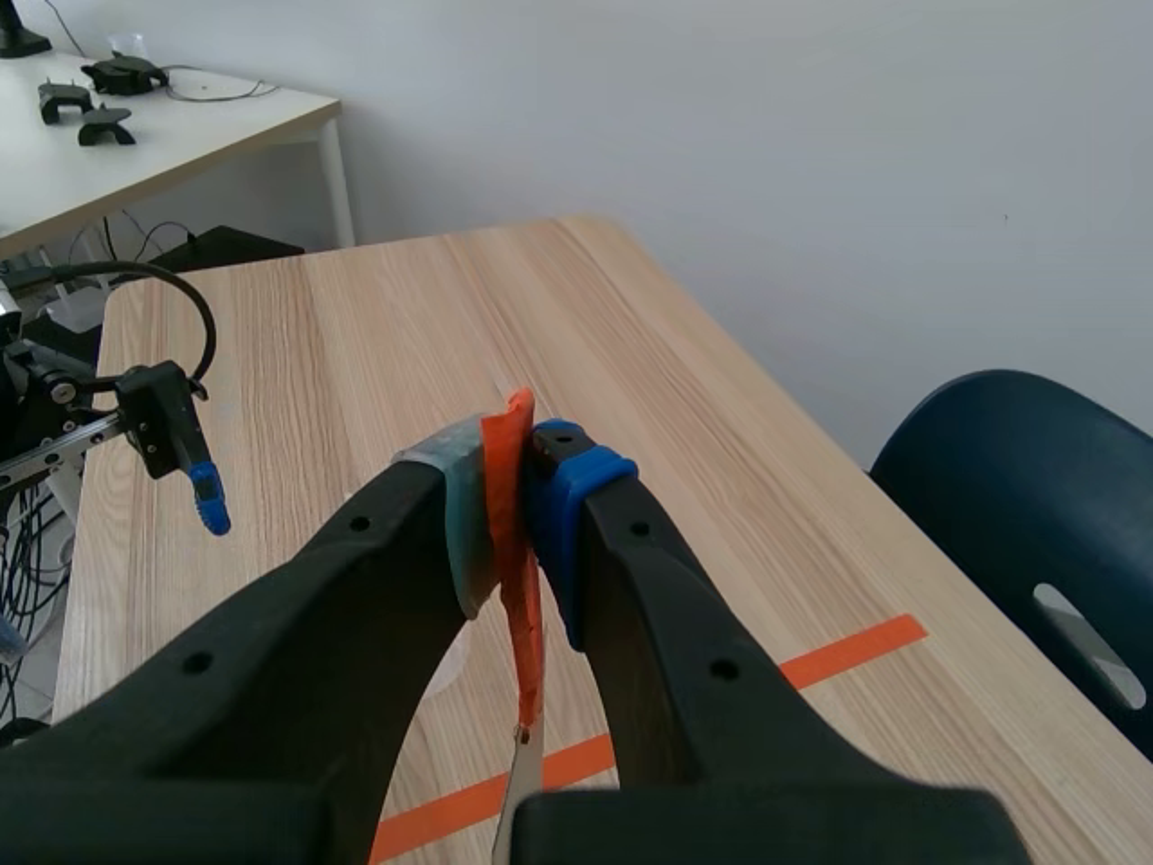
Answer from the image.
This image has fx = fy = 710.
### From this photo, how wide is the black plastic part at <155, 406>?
About 33 mm.

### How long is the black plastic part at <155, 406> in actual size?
About 53 mm.

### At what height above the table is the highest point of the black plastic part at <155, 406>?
About 203 mm.

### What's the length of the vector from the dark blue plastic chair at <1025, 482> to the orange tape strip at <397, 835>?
About 537 mm.

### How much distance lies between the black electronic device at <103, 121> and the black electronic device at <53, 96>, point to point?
About 156 mm.

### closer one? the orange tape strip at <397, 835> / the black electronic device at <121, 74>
The orange tape strip.

